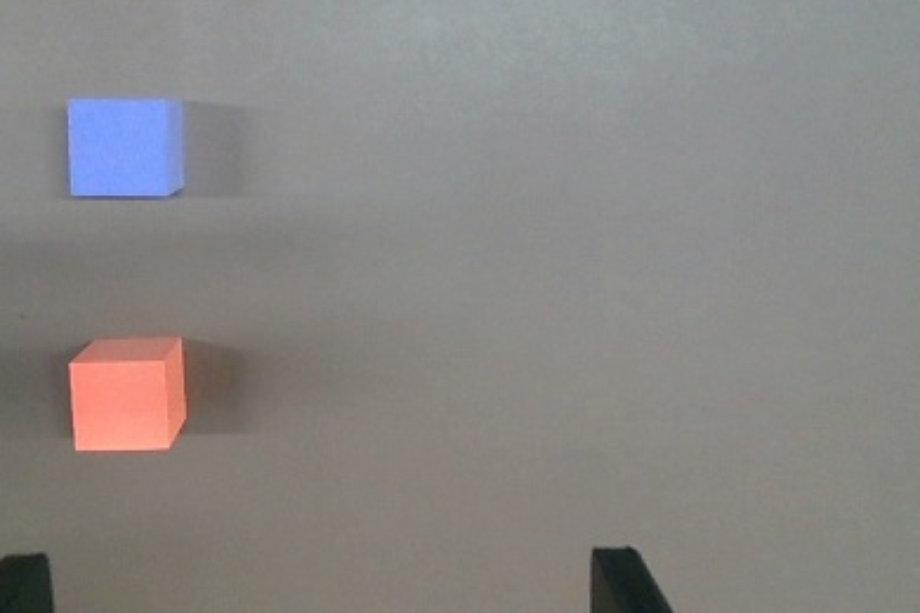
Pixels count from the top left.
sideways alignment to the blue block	Left by 5.8 in.
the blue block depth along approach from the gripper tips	16.4 in.
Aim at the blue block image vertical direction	Up.
